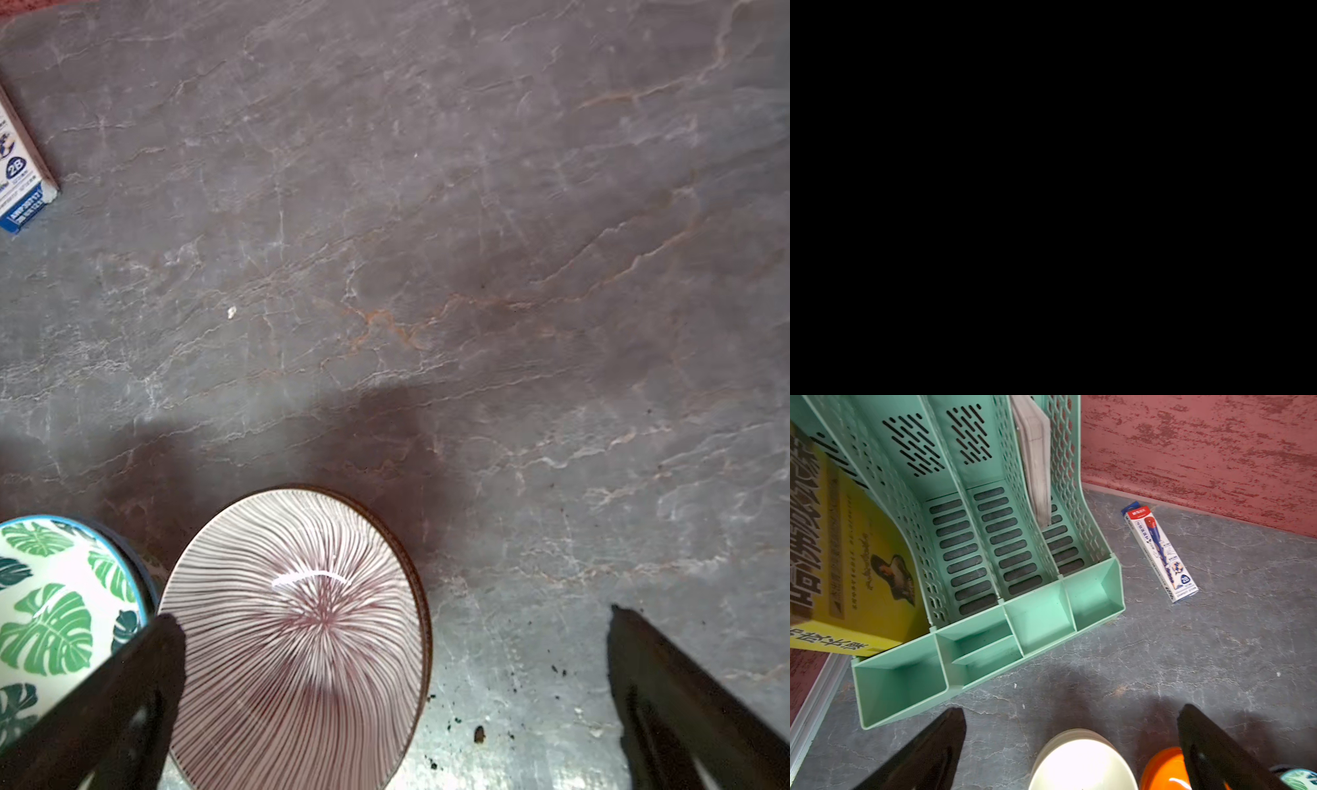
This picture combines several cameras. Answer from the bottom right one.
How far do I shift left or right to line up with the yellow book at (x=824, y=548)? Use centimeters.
Left: 20.2 centimeters.
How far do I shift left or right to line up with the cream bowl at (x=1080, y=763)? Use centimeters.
Right: 1.2 centimeters.
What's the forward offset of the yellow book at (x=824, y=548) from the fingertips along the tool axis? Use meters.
Roughly 0.115 meters.
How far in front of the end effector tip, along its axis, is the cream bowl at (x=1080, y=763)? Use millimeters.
Roughly 83 millimeters.
